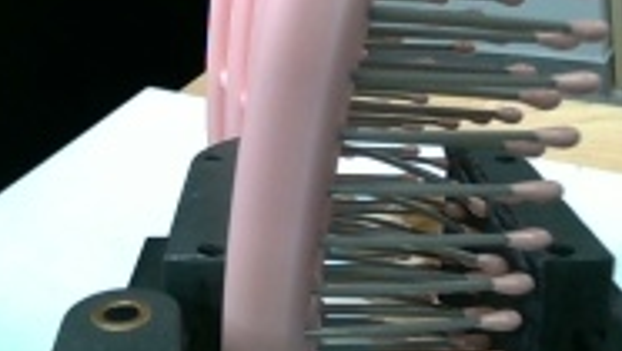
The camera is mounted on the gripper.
Depth of the spot at pixel (272,155) from the viewer? Use a full sentence.
=> Relative to the camera, the spot at pixel (272,155) sits at a depth of 6.4 cm.
Depth-wise, the spot at pixel (122,178) or the spot at pixel (616,329): which comes first? Use a full sentence.
=> Of the two, the spot at pixel (122,178) and the spot at pixel (616,329), the one nearest the camera is the spot at pixel (616,329).
Measure how far the hairbrush at pixel (319,168) and the spot at pixel (456,322) are from each other. Use a full sentence.
=> The distance from the hairbrush at pixel (319,168) to the spot at pixel (456,322) is 3.1 cm.
